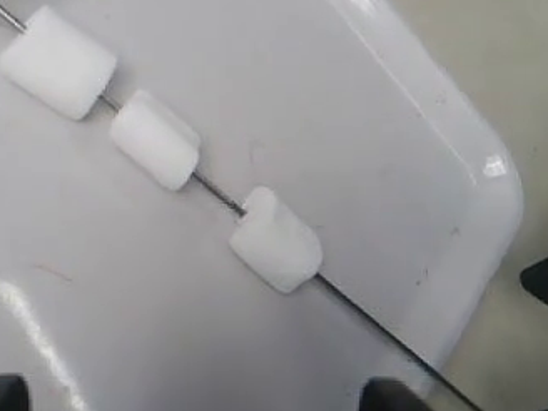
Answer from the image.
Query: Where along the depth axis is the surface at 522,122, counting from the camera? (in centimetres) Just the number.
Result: 40.1
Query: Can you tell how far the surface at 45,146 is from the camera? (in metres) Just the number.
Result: 0.242
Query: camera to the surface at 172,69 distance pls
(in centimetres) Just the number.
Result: 28.3
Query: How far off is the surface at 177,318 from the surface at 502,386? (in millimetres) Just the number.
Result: 148
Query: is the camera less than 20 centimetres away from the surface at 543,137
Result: no
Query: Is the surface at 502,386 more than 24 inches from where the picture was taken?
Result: no
